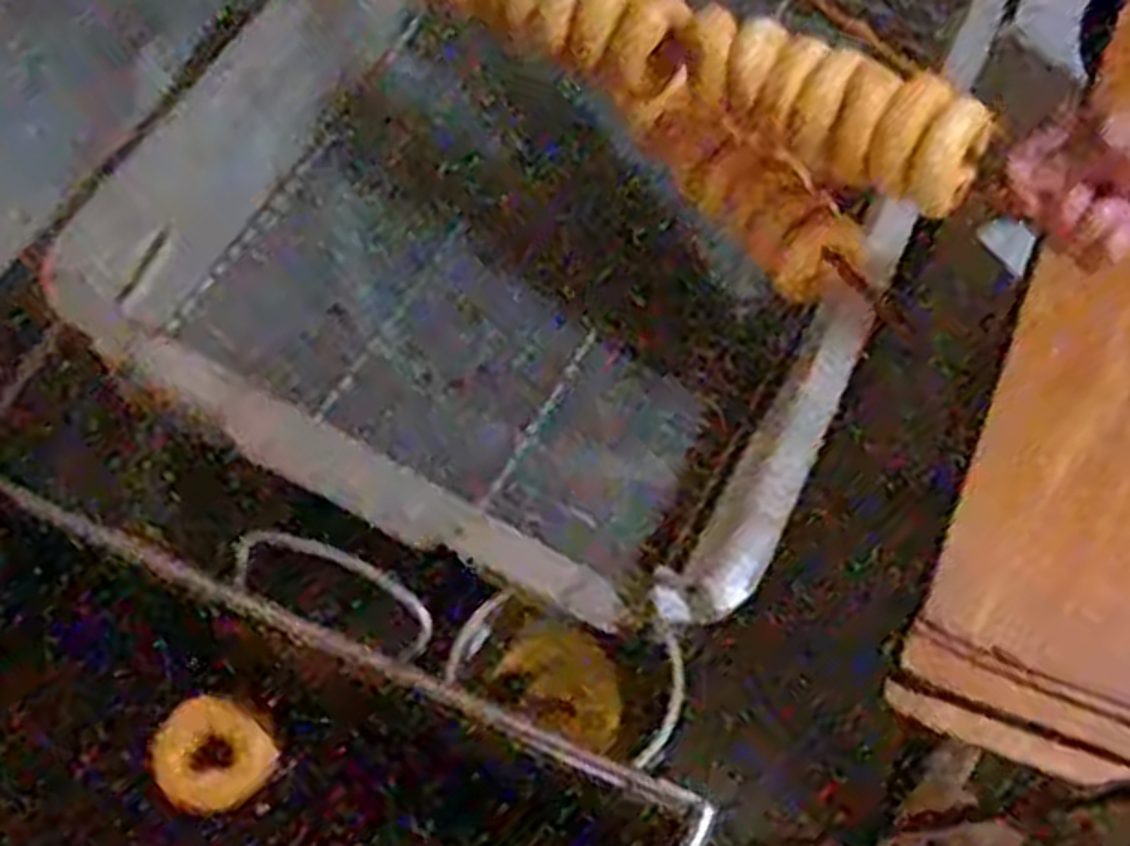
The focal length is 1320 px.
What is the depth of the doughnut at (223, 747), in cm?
77.2
